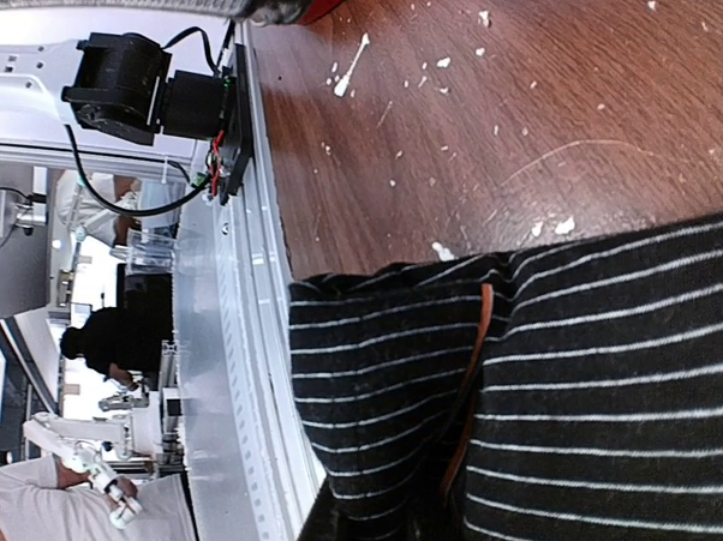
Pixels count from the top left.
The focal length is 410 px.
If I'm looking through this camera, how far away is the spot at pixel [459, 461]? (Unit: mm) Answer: About 77 millimetres.
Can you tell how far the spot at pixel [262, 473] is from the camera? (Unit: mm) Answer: Approximately 224 millimetres.
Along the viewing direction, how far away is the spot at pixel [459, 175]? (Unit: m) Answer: Roughly 0.104 metres from the viewpoint.
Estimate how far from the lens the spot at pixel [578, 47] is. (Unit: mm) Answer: The spot at pixel [578, 47] sits about 70 millimetres away.
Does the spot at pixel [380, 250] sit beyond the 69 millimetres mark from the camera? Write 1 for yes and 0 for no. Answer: 1
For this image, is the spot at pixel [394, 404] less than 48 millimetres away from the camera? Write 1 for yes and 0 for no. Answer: 0
